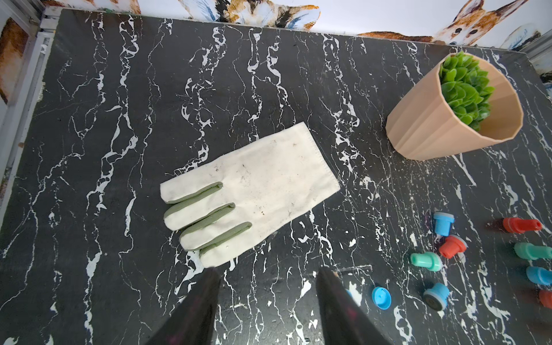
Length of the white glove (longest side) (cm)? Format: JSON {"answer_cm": 23.8}
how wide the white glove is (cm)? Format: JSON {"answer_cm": 13.3}
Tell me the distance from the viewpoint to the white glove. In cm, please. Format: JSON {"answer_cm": 28.8}
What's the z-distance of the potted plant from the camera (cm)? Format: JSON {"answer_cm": 28.7}
